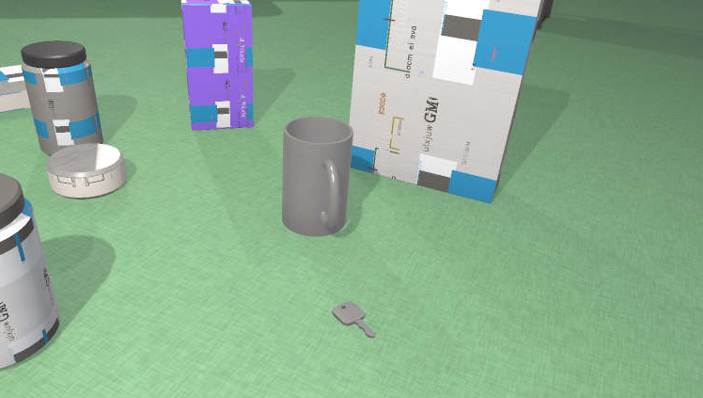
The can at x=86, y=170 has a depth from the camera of 616 mm.
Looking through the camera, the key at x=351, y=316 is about 492 mm away.
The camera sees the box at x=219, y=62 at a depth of 775 mm.
